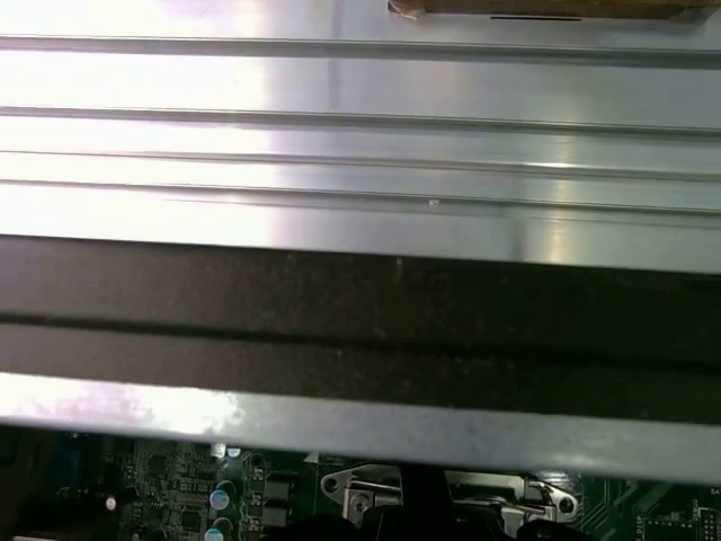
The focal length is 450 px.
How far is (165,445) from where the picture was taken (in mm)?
190

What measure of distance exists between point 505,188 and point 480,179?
0.53 inches

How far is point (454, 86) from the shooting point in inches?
8.94

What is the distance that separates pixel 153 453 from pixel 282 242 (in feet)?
0.374

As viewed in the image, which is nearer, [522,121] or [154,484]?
[154,484]

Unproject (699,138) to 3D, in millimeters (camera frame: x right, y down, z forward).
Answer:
(171, -69, 224)

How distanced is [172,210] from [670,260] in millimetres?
258

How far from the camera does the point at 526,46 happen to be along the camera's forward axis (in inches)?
8.79

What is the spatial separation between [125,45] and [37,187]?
0.090 meters

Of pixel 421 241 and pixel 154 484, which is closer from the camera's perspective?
pixel 154 484

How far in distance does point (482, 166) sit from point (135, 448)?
208mm

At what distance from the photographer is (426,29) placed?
0.743 feet

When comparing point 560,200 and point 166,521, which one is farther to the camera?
point 560,200

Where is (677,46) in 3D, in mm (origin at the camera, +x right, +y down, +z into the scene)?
(158, -114, 221)

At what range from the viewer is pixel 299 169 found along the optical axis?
0.232 m

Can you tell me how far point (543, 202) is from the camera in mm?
226

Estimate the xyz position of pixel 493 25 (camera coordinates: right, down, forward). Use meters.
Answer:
(0.068, -0.127, 0.225)

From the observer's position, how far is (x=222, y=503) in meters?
0.182

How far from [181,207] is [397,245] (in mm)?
115

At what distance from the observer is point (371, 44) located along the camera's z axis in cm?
22.8

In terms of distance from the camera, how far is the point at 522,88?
0.742ft
